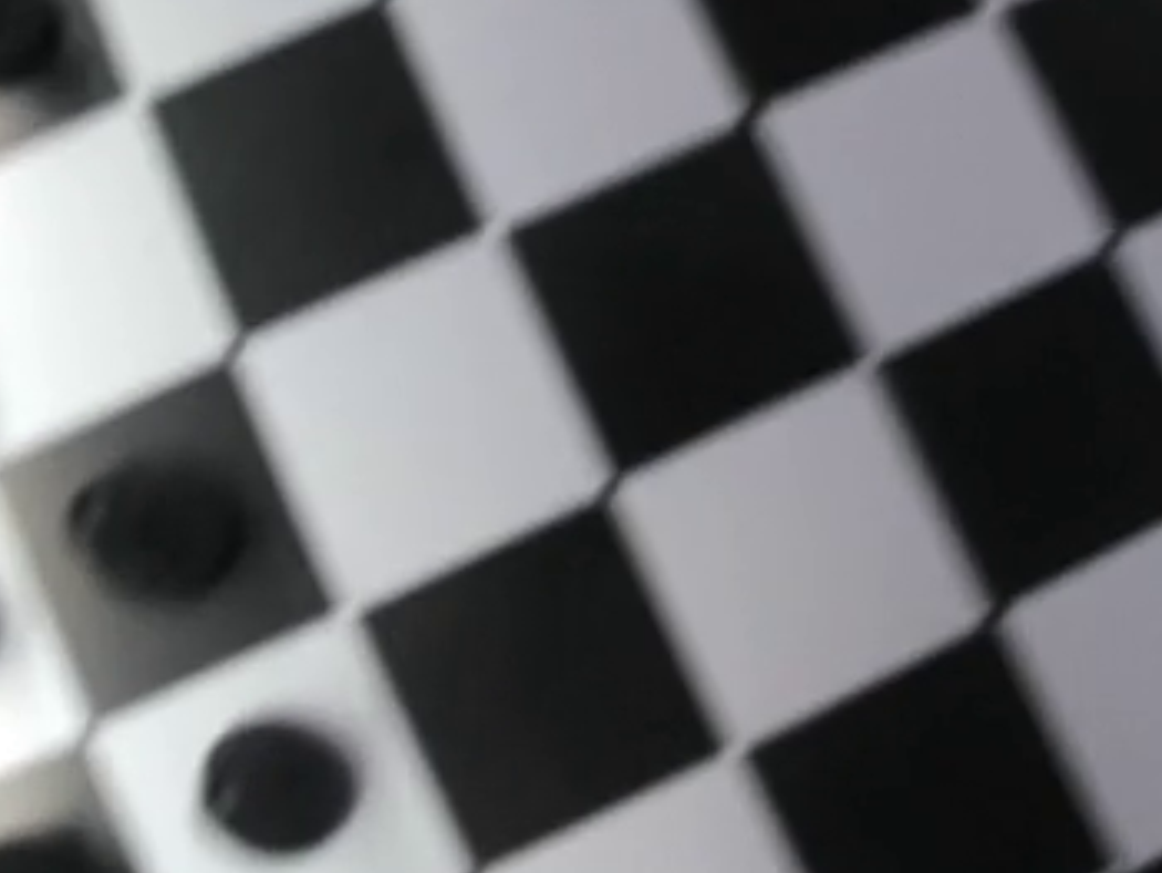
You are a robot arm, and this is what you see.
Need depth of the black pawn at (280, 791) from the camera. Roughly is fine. 7 in
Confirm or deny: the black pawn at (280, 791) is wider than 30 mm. No
